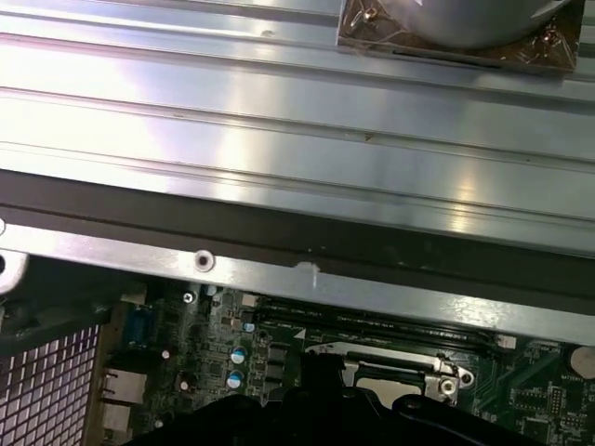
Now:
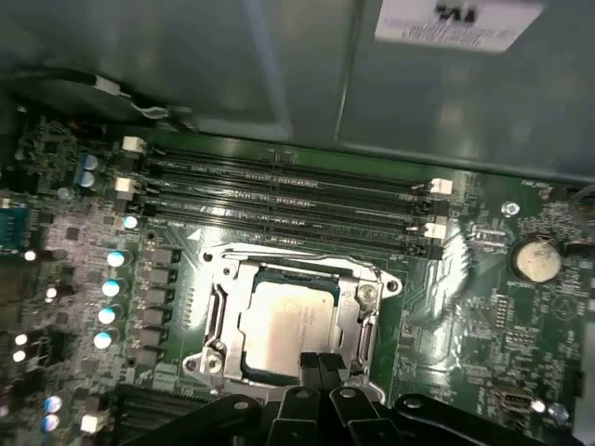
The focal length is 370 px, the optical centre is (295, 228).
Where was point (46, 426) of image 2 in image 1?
out of view
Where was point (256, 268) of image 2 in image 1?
[355, 366]
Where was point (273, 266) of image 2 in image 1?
[369, 364]
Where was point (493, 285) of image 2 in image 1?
[549, 378]
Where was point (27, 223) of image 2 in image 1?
[155, 322]
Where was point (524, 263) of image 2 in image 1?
[576, 362]
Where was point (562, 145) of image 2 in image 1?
out of view
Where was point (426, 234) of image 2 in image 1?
[498, 343]
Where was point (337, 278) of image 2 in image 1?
[423, 374]
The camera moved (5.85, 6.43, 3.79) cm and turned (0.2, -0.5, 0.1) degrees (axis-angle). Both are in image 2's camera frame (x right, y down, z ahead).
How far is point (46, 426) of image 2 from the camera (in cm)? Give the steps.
Same point in image 1: out of view, so can't triangulate
Depth by eye ≈ 18.6 cm
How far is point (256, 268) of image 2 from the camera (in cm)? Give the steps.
Same point in image 1: (355, 366)
Lens distortion: small
With the camera's turn undone = (355, 366) rotated by (-0.2, 0.5, -0.1) degrees = (359, 368)
Disparity in x = 359 - 256 = 103 px
Pixels from centre = 359 - 295 = 64 px
Depth = (focal length * move right - pixels from centre * move ahead) / disparity = (370 * 5.85 - 64 * 3.79) / 103 = (2164.5 - 242.56) / 103 = 1921.94 / 103 = 18.7 cm
